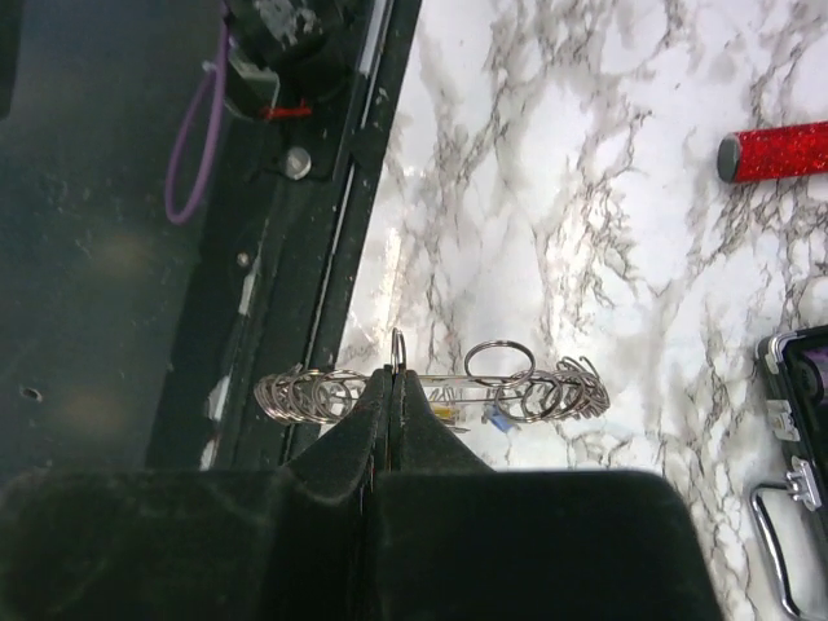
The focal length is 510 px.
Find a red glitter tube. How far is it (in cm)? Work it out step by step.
Position in the image: (780, 152)
Endpoints: (770, 128), (776, 178)
Size in the image = √((776 − 770)² + (178 − 128)²) = 50 px
Actual size ≈ 3.8 cm
Depth = focal length × actual size ÷ size in the image = 510 × 3.8 ÷ 50 = 38.8 cm
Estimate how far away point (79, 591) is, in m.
0.030
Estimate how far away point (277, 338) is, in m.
0.452
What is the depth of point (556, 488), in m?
0.033
